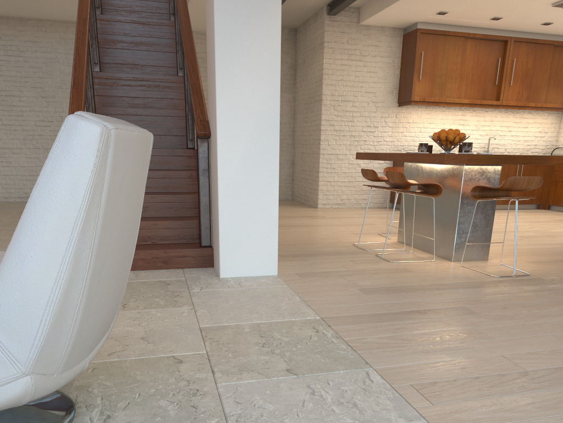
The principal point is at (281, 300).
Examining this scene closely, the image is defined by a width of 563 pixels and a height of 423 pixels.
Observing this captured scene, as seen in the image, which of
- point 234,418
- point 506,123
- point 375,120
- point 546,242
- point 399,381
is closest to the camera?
point 234,418

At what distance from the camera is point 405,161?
4160 millimetres

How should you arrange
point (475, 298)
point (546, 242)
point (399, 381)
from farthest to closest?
1. point (546, 242)
2. point (475, 298)
3. point (399, 381)

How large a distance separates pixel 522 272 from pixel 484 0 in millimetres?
4338

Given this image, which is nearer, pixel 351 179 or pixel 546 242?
pixel 546 242

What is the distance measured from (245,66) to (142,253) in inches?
61.2

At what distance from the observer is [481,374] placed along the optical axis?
6.86ft

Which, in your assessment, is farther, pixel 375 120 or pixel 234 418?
pixel 375 120

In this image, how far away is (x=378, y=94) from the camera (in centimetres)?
782

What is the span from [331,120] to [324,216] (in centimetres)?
175

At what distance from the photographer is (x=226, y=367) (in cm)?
211

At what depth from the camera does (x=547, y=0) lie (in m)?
6.14

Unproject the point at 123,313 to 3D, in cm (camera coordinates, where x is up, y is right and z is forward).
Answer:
(-7, -91, 278)

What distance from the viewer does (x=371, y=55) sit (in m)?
7.62

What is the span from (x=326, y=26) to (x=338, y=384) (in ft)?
23.0

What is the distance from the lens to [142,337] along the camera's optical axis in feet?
7.97

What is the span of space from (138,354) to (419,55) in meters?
7.11

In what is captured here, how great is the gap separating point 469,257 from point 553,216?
433 cm

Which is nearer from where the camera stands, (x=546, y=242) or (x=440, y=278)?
(x=440, y=278)

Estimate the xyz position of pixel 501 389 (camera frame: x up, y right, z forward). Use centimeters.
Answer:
(-36, 90, 196)

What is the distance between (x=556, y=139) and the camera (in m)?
8.92

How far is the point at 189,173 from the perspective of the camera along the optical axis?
4377 mm

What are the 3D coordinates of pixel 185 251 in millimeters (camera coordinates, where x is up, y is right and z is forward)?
(395, -765, 3824)
